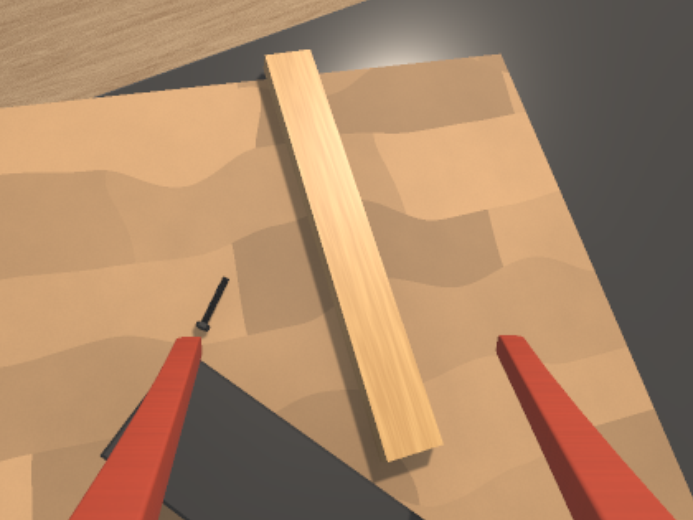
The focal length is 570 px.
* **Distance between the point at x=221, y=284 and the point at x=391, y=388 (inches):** 2.8 inches
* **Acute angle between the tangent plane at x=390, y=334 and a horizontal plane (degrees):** 0 deg
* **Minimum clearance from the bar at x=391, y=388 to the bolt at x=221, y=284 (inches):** 1.4 inches
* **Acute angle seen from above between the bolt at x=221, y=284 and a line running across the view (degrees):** 70 deg
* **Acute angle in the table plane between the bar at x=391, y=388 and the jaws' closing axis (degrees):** 75 deg
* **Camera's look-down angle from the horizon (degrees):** 68 deg
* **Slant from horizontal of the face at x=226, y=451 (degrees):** 0 deg
